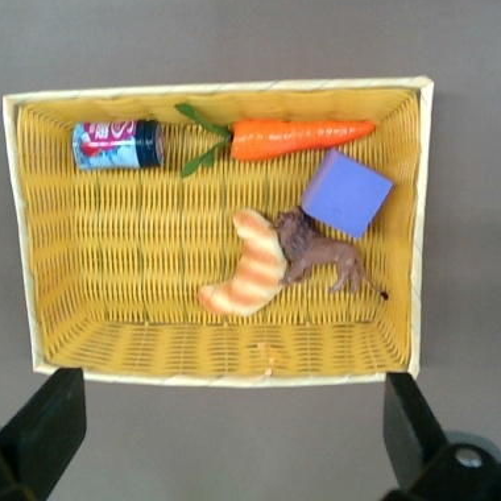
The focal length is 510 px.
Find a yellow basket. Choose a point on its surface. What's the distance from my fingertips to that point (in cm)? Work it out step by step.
Where the fingertips would meet: pixel (239, 382), depth ≈ 16.4 cm
Yellow basket: pixel (121, 244), depth ≈ 54.7 cm
Forward = object depth − fingertip depth = 54.7 − 16.4 = 38.3 cm
Right of the fingertips ≈ -15.2 cm
Down from the fingertips ≈ -0.9 cm
Straight-line distance = √(forward² + right² + down²) = √(38.3² + (-15.2)² + (-0.9)²) = 41.2 cm
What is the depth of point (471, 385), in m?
0.563
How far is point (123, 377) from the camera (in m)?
0.503
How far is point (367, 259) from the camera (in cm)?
52.9
